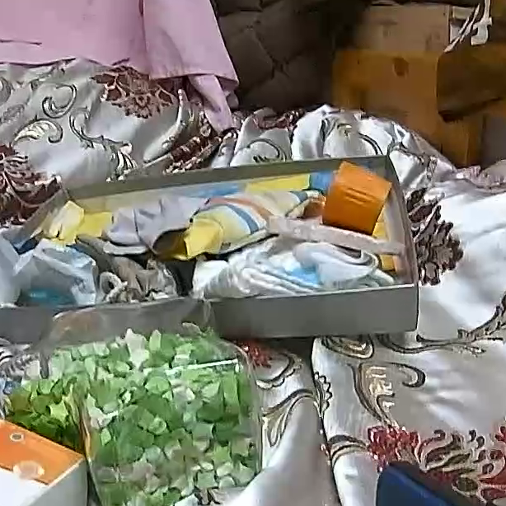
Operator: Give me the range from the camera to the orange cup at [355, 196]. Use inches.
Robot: 16.1 inches
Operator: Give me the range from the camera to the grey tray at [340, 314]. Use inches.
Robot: 15.2 inches
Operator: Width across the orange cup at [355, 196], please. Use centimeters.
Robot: 4.0 centimeters
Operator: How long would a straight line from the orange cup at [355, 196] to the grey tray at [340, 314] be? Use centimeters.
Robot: 8.7 centimeters
